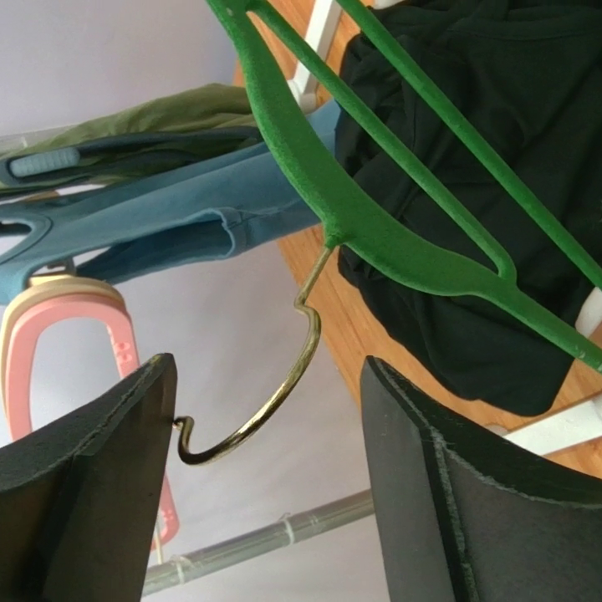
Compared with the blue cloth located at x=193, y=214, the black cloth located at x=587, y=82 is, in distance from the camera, closer.
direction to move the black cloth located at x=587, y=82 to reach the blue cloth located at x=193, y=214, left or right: left
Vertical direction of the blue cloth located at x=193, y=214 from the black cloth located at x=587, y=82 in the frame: down
